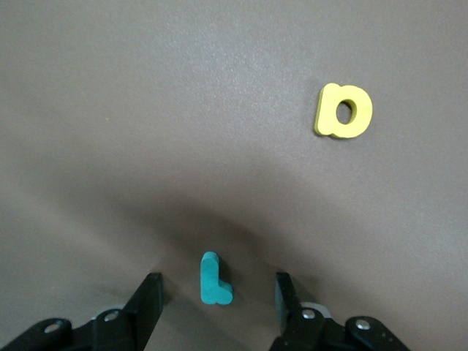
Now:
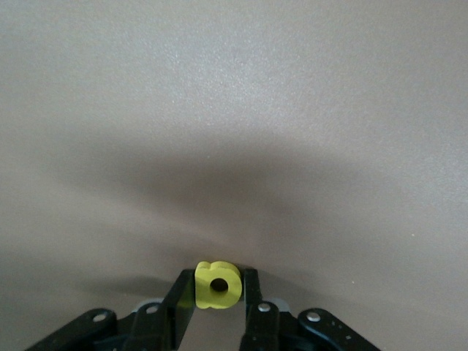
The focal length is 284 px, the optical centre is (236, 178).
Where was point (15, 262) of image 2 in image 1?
[136, 25]
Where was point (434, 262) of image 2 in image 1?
out of view
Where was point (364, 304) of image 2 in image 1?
out of view
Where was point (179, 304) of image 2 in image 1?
on the gripper
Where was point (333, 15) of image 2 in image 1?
out of view
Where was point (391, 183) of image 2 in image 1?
out of view
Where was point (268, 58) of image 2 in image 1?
out of view
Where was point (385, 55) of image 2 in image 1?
out of view
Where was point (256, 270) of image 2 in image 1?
on the gripper
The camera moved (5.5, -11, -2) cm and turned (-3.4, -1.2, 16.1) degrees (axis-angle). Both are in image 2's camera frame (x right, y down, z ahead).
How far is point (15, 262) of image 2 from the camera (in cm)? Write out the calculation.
Same point in image 1: (136, 25)
Lens distortion: small
Without the rotation = (136, 25) rotated by (3.4, 1.2, -16.1) degrees = (98, 38)
Shift in y = 38 - 262 = -224 px
Pixels from centre = 38 - 178 = -140 px
Depth = (focal length * move down - pixels from centre * move ahead) / shift = (284 * (-11) - (-140) * (-2)) / (-224) = (-3124 - 280) / (-224) = -3404 / (-224) = 15.2 cm
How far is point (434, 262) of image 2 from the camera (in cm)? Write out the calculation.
Same point in image 1: out of view, so can't triangulate
Depth: about 16.0 cm
